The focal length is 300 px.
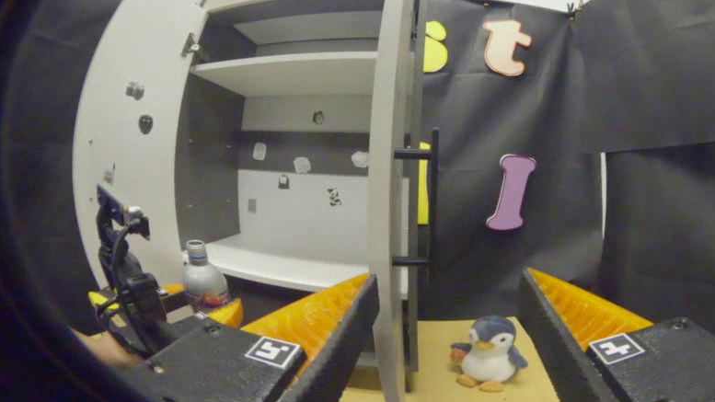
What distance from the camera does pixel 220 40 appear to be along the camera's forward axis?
0.563m

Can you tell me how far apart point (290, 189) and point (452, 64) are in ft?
2.364

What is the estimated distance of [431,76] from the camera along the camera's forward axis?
90.4 cm

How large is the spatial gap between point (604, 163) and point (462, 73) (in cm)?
65.4

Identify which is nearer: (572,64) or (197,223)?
(197,223)

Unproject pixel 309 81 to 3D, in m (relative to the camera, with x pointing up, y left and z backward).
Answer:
(0.284, 0.117, -0.589)

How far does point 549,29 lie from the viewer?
776mm

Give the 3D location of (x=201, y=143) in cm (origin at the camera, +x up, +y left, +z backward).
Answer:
(13.1, 37.6, -61.4)

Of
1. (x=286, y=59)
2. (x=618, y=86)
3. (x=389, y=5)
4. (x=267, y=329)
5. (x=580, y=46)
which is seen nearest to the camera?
(x=267, y=329)

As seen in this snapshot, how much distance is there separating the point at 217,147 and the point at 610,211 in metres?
1.204

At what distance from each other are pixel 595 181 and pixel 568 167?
0.440 feet

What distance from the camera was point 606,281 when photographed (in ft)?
2.341

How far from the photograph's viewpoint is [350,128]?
0.707 meters

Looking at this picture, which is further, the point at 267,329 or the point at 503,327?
the point at 503,327

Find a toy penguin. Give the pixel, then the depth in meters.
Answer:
[489, 365], 0.505 meters

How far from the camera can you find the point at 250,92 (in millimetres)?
700

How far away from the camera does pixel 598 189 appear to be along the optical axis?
803mm

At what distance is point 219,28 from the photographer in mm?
540
